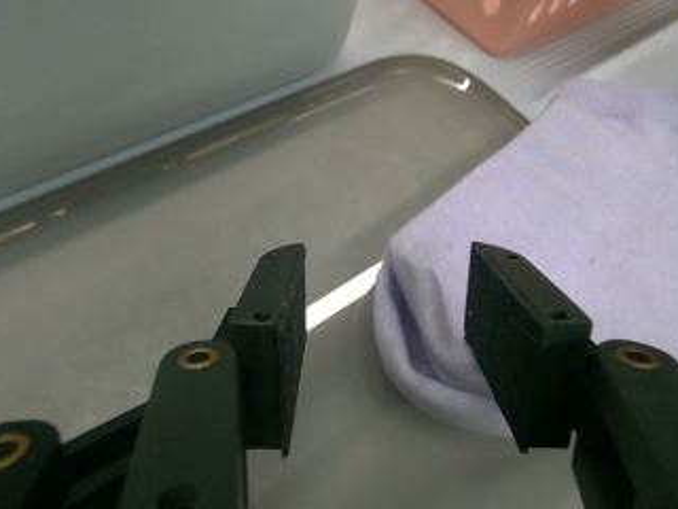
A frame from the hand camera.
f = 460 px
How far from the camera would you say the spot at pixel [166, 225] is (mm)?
From the lens, the spot at pixel [166, 225] is about 147 mm away.
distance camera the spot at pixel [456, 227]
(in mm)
The spot at pixel [456, 227] appears at a camera distance of 128 mm.
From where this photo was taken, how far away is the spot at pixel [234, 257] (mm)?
The range from the camera to the spot at pixel [234, 257] is 144 mm.
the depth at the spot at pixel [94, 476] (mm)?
The spot at pixel [94, 476] lies at roughly 63 mm from the camera.
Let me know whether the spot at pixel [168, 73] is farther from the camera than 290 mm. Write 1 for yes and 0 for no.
0
